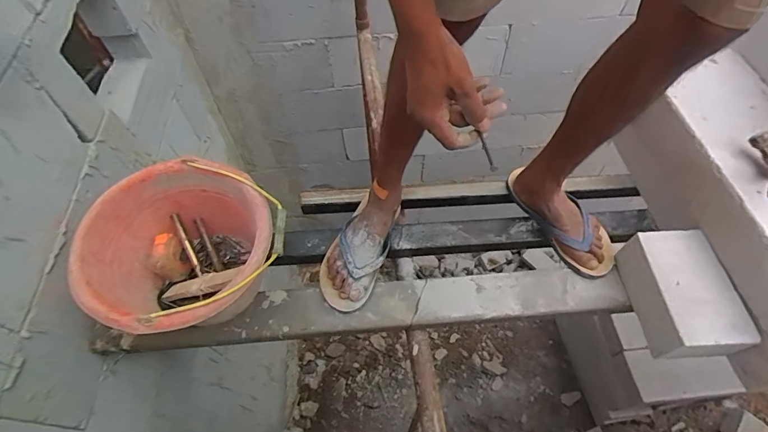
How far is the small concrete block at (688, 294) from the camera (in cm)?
72.8
